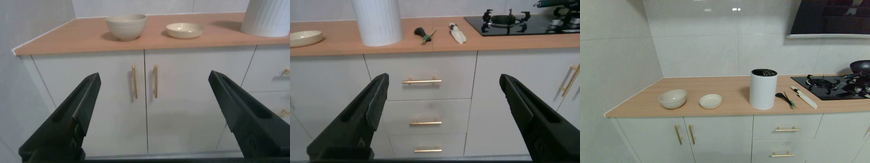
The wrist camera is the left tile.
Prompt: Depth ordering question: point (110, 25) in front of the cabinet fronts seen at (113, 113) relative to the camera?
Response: yep

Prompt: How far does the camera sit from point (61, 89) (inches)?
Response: It's roughly 23.5 in from the lens.

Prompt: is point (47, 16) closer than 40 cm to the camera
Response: nope

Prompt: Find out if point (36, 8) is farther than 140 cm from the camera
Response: nope

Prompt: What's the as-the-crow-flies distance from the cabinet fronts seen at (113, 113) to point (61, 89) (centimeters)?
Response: roughly 24.1 cm

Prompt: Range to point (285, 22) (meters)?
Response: 0.485 m, roughly.

